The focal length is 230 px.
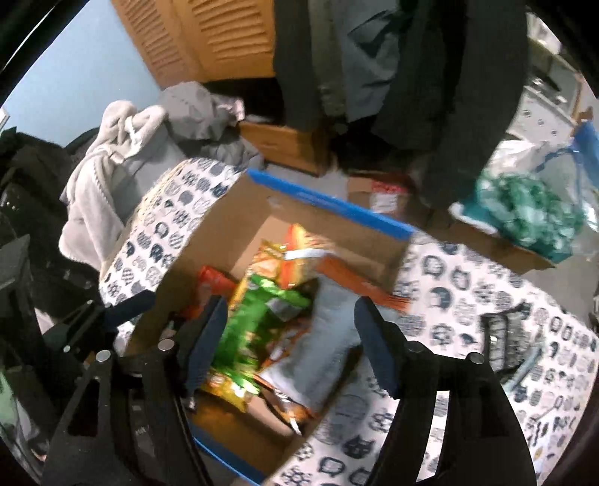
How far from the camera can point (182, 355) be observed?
6.9cm

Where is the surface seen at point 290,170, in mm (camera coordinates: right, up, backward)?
(3, 290, -902)

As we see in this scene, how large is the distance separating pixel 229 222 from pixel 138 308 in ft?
0.57

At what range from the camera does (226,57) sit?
51.1cm

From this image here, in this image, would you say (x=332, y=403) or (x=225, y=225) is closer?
(x=332, y=403)

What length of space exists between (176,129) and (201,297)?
1.949 feet

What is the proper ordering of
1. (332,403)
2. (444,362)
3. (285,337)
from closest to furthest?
(444,362) < (332,403) < (285,337)

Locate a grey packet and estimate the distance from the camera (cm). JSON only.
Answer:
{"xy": [330, 336], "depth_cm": 15.4}

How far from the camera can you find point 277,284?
26.8cm

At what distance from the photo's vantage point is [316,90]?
0.42 metres

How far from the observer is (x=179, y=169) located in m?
0.48

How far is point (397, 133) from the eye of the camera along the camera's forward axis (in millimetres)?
433

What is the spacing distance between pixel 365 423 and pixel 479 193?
1.350 ft

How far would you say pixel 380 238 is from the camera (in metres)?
0.25

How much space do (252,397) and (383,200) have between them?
570 mm

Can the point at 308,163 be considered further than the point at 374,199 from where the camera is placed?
Yes

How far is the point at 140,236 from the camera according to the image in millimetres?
419

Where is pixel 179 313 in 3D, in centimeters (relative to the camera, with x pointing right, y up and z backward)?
(-14.2, -9.3, -26.5)
